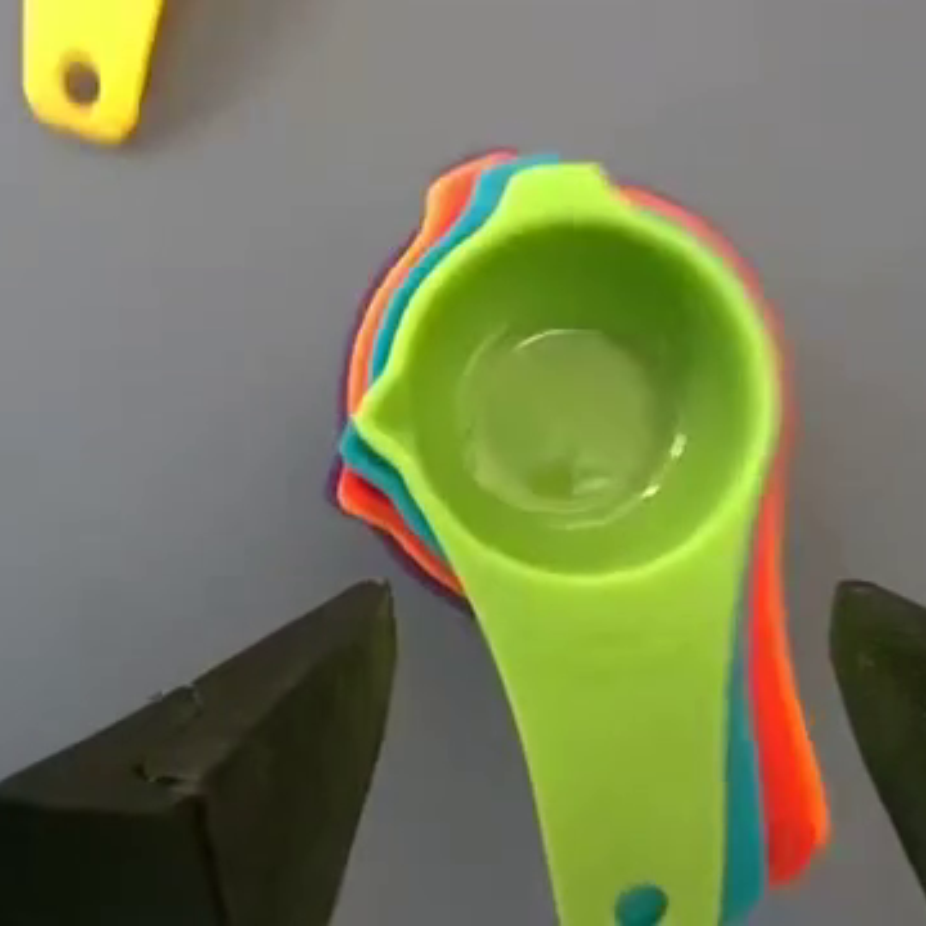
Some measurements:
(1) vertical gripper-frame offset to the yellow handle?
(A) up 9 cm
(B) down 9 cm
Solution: A
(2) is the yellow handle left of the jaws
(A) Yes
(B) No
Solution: A
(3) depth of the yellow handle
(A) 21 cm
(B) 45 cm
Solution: A
